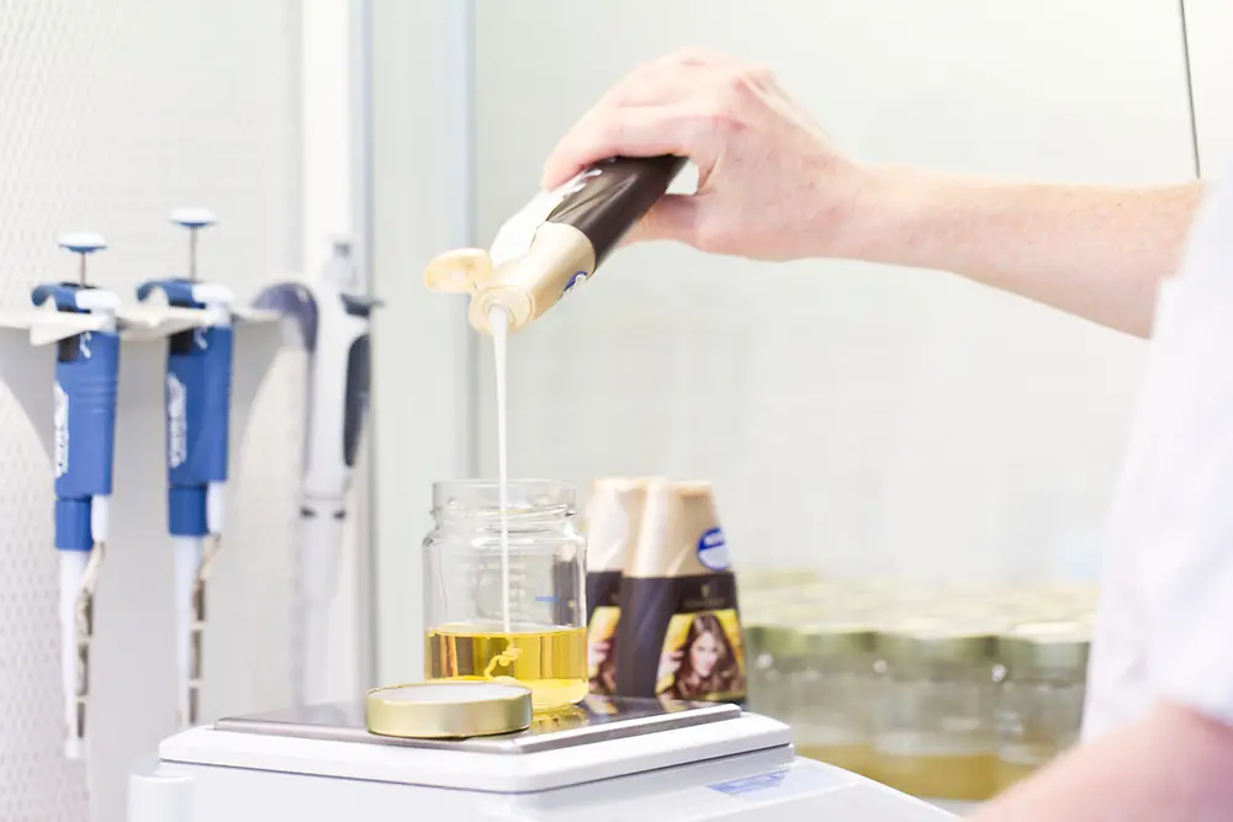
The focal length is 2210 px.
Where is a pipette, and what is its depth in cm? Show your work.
Position in the image: (83, 467)
Endpoints: (75, 756), (86, 234)
Size in the image = √((86 − 75)² + (756 − 234)²) = 522 px
Actual size ≈ 23.5 cm
Depth = focal length × actual size / size in the image = 2210 × 23.5 / 522 = 99.5 cm
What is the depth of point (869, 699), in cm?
118.1
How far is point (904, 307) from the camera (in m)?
1.250
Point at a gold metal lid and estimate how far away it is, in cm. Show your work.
Position in the image: (448, 710)
Endpoints: (365, 712), (530, 708)
Size in the image = √((530 − 365)² + (712 − 708)²) = 165 px
Actual size ≈ 6.2 cm
Depth = focal length × actual size / size in the image = 2210 × 6.2 / 165 = 83.0 cm
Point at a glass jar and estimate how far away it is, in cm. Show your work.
Position in the image: (508, 589)
Endpoints: (488, 481), (535, 708)
Size in the image = √((535 − 488)² + (708 − 481)²) = 232 px
Actual size ≈ 10.0 cm
Depth = focal length × actual size / size in the image = 2210 × 10.0 / 232 = 95.3 cm
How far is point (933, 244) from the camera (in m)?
1.016
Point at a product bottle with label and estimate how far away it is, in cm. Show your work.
Position in the image: (555, 239)
Endpoints: (432, 288), (681, 158)
Size in the image = √((681 − 432)² + (288 − 158)²) = 281 px
Actual size ≈ 11.3 cm
Depth = focal length × actual size / size in the image = 2210 × 11.3 / 281 = 88.9 cm
